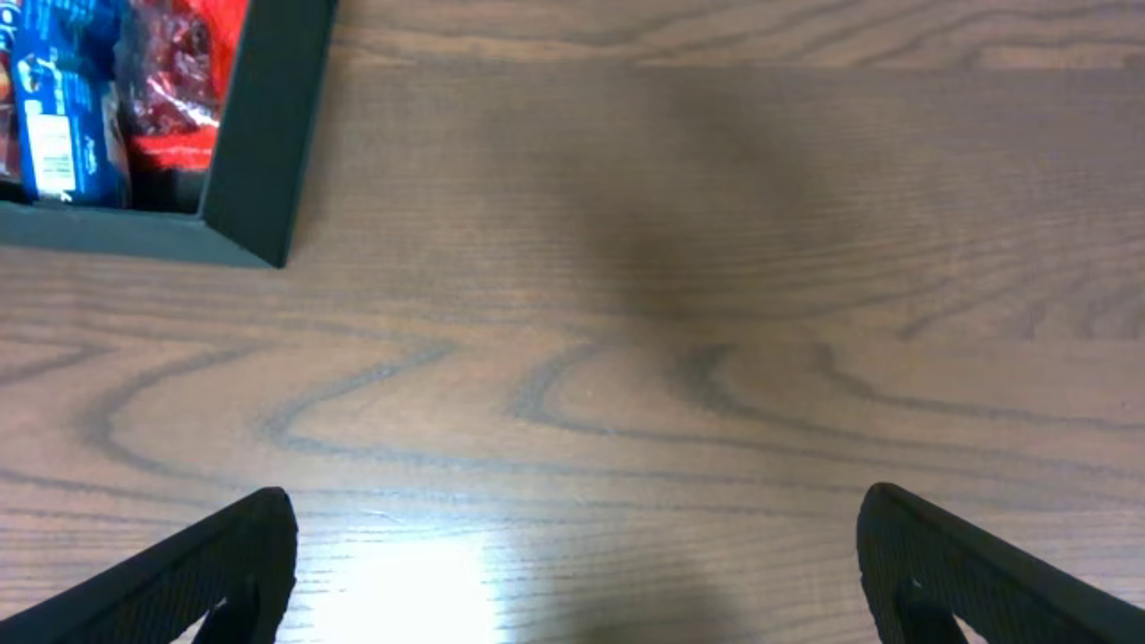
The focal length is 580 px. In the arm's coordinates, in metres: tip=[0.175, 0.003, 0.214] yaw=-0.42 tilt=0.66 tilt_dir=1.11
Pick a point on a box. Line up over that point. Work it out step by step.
Box: at (233, 229)
Going straight down, the gripper lands at: (556, 479)
Offset right in the picture ≈ -0.153 m
Offset up in the picture ≈ 0.115 m
Picture right, in the arm's axes = (cos(yaw), sin(yaw)) = (cos(-0.42), sin(-0.42)) = (0.913, -0.408)
Picture up, in the arm's axes = (-sin(yaw), cos(yaw)) = (0.408, 0.913)
Move = offset right × picture right + offset up × picture up = -0.153 × (0.913, -0.408) + 0.115 × (0.408, 0.913) = (-0.093, 0.167) m
Goal = tip + move = (0.175, 0.003) + (-0.093, 0.167) = (0.082, 0.170) m
Length of the move = √((-0.093)² + 0.167²) = 0.191 m
Lined up to begin with (within 0.02 m)? 0.191 ≥ 0.02, so no
